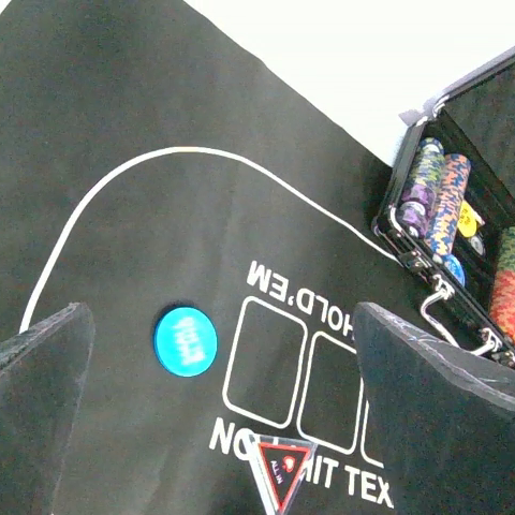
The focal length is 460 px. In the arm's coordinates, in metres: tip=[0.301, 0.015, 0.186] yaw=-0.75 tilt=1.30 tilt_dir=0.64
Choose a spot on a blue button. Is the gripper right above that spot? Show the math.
Blue button: pixel (186, 332)
Where the gripper would land: (66, 371)
Error right in the picture: about 0.082 m
Error up in the picture: about 0.034 m
Picture right, in the arm's axes = (cos(yaw), sin(yaw)) = (cos(-0.75), sin(-0.75)) = (0.732, -0.682)
Picture up, in the arm's axes = (-sin(yaw), cos(yaw)) = (0.682, 0.732)
Move = error right * picture right + error up * picture up = 0.082 * (0.732, -0.682) + 0.034 * (0.682, 0.732) = (0.083, -0.031) m
Target = tip + move = (0.301, 0.015) + (0.083, -0.031) = (0.384, -0.016) m
Length of the move = sqrt(0.083^2 + (-0.031)^2) = 0.089 m
Lined up (within 0.02 m)? 0.089 >= 0.02, so no
